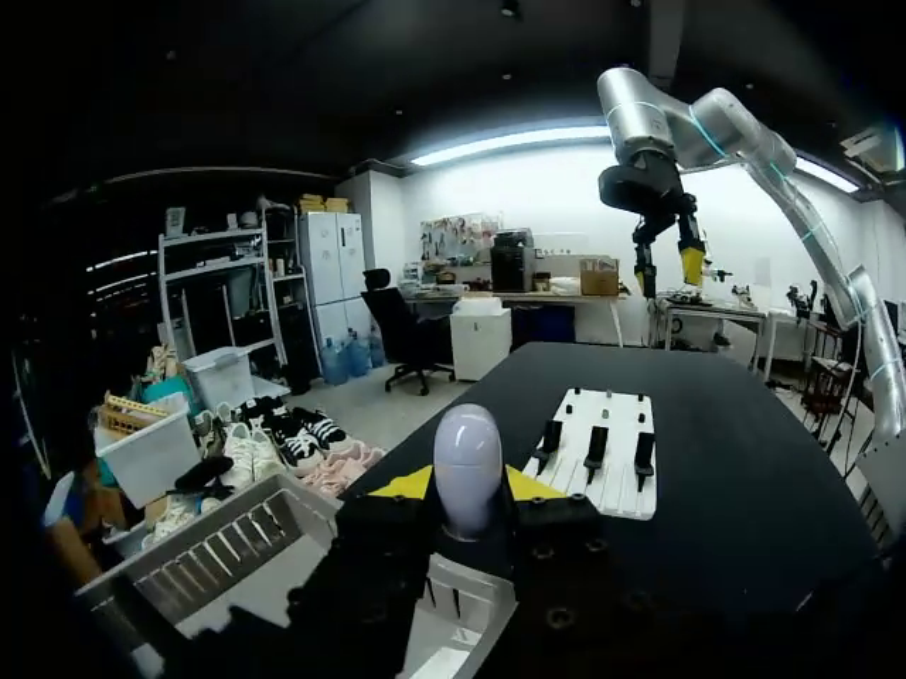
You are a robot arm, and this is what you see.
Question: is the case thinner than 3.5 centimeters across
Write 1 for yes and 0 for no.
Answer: 1

